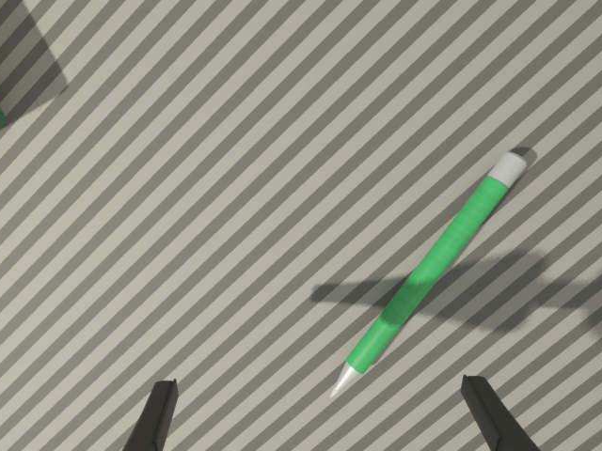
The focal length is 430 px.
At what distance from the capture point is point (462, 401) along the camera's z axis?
0.184m

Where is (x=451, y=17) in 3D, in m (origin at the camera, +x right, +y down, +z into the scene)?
(0.056, -0.079, 0.167)

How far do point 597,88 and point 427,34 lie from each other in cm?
6.7

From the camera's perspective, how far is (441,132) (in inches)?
6.77

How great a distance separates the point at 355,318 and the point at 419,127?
0.266 feet

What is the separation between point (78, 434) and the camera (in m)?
0.191

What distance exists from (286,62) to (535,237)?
120 mm

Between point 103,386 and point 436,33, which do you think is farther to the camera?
point 103,386

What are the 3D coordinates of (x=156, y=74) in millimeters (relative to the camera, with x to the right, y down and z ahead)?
(-58, -61, 172)

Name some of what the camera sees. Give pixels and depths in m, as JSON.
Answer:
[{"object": "pen", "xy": [432, 267], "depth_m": 0.169}]

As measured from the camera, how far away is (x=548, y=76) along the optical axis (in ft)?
0.553

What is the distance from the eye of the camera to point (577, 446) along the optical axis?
185 millimetres

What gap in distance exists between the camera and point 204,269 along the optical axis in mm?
181

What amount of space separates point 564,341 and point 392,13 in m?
0.147

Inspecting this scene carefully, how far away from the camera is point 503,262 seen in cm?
17.7

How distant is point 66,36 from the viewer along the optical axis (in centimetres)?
17.1
